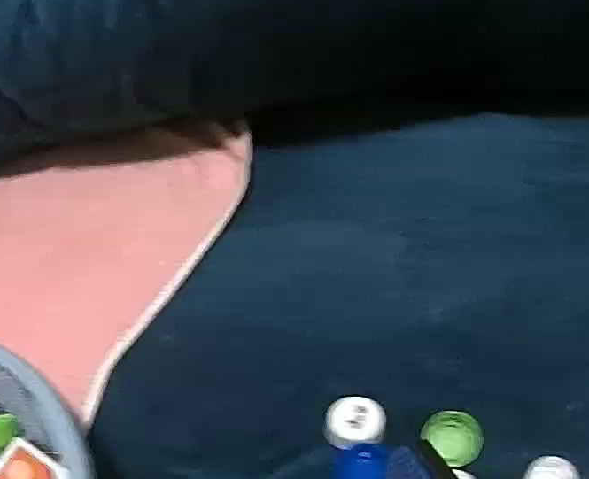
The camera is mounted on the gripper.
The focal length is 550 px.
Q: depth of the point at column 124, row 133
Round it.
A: Approximately 0.58 m
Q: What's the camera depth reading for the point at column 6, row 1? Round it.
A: Approximately 0.45 m
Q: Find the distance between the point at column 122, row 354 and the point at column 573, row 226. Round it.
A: Approximately 0.35 m
